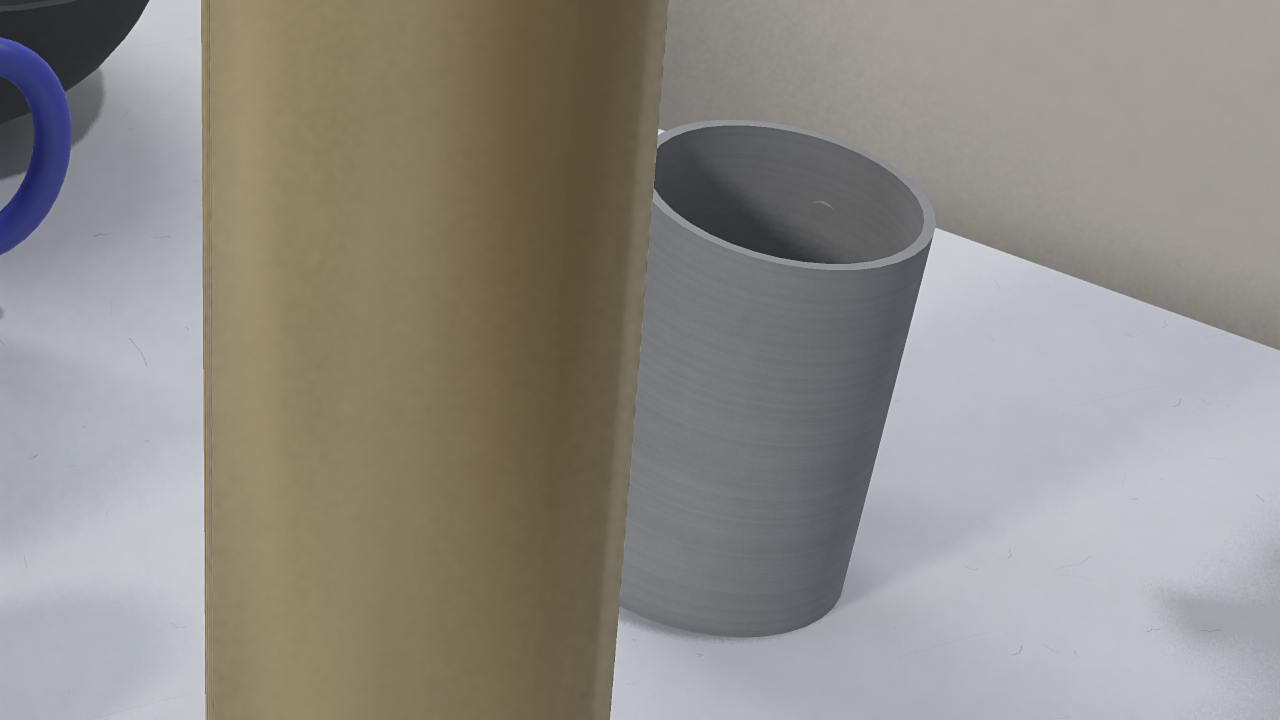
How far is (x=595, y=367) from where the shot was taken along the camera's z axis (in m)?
0.622

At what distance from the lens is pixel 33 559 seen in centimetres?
108.1

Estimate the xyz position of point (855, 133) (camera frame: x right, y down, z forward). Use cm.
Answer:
(7.9, -8.3, 160.6)

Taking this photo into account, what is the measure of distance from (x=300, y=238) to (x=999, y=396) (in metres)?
0.669

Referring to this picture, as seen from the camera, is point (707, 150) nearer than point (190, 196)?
Yes

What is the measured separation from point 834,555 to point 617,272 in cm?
51.0

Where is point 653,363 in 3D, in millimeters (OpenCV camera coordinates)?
(3, 1, 1083)

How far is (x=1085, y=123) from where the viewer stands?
61.80 inches

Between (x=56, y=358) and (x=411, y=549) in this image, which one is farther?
(x=56, y=358)

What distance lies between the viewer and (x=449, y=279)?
1.951 ft

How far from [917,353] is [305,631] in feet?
2.066

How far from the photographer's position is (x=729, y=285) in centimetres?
106.3

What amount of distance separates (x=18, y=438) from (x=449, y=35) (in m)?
0.580

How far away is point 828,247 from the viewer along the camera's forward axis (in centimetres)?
113.2

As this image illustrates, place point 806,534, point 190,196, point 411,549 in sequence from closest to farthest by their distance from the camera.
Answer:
point 411,549 < point 806,534 < point 190,196

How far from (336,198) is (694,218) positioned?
21.38 inches

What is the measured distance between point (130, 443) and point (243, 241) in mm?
537

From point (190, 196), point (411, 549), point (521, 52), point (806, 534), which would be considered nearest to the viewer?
point (521, 52)

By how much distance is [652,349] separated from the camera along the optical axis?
108.2cm

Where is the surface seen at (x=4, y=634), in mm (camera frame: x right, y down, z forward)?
(-152, 66, 1051)

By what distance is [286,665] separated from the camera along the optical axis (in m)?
0.652

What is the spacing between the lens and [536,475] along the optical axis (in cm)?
62.5

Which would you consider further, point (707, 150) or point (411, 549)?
point (707, 150)
